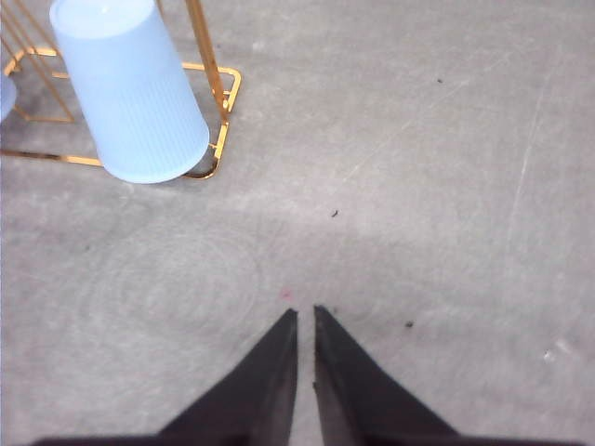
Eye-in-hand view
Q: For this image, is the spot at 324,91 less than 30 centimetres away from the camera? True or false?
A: False
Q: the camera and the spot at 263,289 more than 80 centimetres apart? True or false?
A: False
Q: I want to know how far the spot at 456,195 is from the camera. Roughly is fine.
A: 35 centimetres
